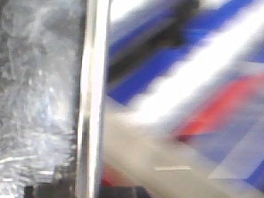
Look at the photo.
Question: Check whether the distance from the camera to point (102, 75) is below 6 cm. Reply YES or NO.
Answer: NO

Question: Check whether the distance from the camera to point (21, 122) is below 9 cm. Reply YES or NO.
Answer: NO

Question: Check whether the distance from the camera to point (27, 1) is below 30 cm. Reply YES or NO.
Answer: YES

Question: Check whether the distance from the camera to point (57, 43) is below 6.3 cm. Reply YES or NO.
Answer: NO

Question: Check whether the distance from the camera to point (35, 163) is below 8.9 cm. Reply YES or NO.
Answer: NO

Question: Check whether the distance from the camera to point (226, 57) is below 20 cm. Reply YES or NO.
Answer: NO

